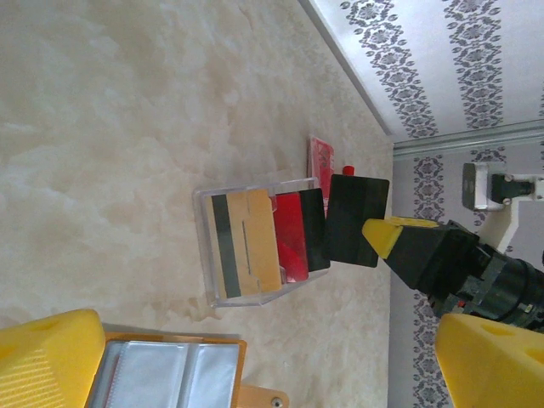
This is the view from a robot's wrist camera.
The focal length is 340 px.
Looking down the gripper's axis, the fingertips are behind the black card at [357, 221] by 21.0 cm.
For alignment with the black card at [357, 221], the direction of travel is right.
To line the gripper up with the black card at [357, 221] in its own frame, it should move 8.4 cm to the right and 8.0 cm down.
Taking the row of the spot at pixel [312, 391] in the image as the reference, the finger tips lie above it.
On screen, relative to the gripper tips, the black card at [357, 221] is higher.
